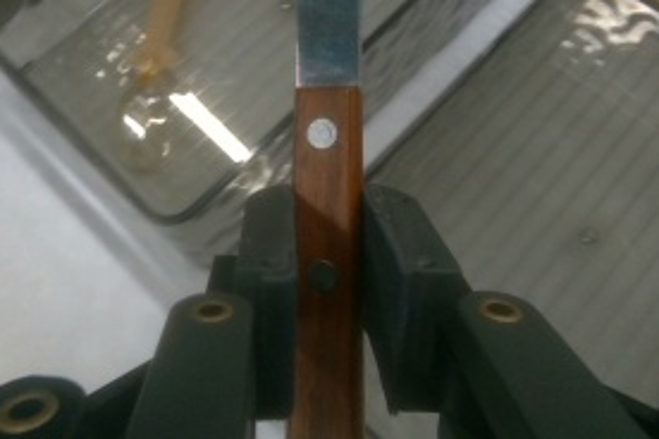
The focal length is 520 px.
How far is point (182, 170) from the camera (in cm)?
24.3
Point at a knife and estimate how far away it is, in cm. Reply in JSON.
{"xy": [325, 423], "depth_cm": 8.3}
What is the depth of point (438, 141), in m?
0.243
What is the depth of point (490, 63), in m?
0.258
